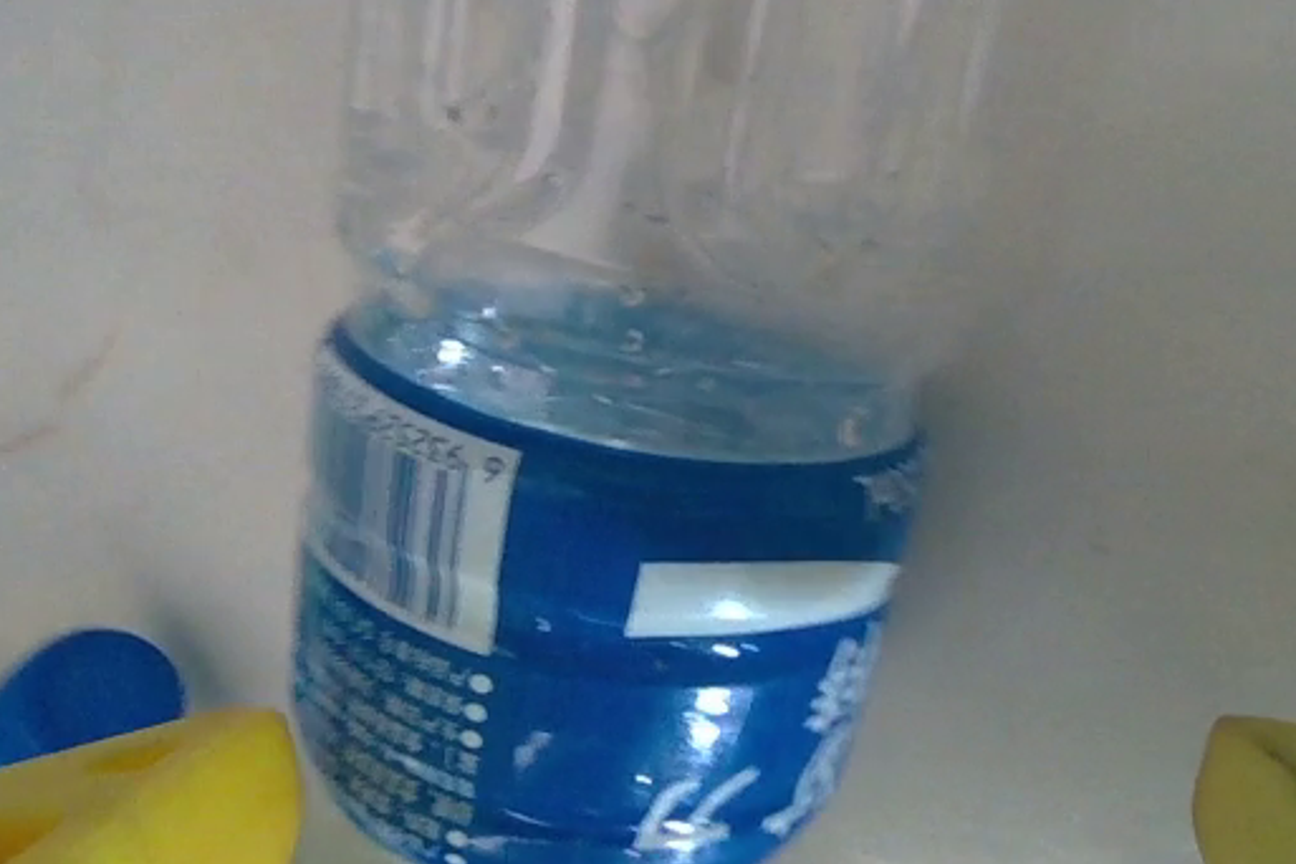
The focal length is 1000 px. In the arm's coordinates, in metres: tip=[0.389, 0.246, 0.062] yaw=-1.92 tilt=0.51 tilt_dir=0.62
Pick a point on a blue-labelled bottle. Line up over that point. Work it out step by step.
Blue-labelled bottle: at (615, 562)
Spot straight below the gripper: (887, 604)
Error right in the picture ≈ -0.007 m
Error up in the picture ≈ 0.023 m
Picture right, in the arm's axes = (cos(yaw), sin(yaw)) = (cos(-1.92), sin(-1.92)) = (-0.342, -0.940)
Picture up, in the arm's axes = (-sin(yaw), cos(yaw)) = (0.940, -0.342)
Move = error right × picture right + error up × picture up = -0.007 × (-0.342, -0.940) + 0.023 × (0.940, -0.342) = (0.024, -0.001) m
New position = tip + move = (0.389, 0.246) + (0.024, -0.001) = (0.413, 0.245) m
Distance to move = √(0.024² + (-0.001)²) = 0.024 m
Lined up already (within 0.02 m)? 0.024 ≥ 0.02, so no
